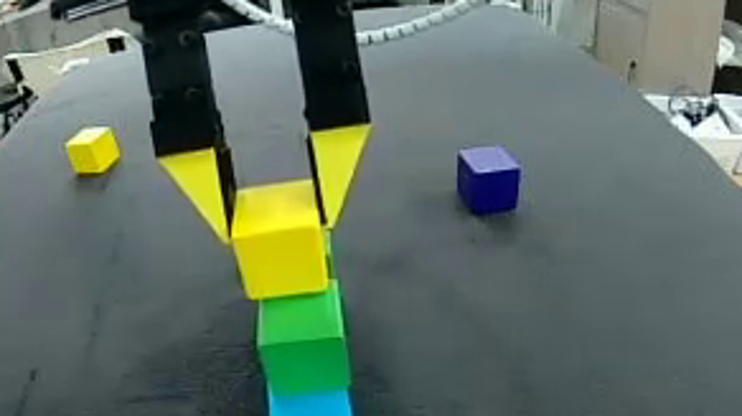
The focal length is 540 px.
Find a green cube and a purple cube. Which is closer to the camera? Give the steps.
Green cube: pixel (303, 353), depth ~ 18.6 cm
Purple cube: pixel (489, 176), depth ~ 29.7 cm
Depths: 18.6 < 29.7
Closer to the camera: green cube
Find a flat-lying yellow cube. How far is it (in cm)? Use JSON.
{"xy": [95, 150], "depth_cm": 41.6}
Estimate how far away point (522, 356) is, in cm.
23.4
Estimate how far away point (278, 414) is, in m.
0.19
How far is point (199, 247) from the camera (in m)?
0.33
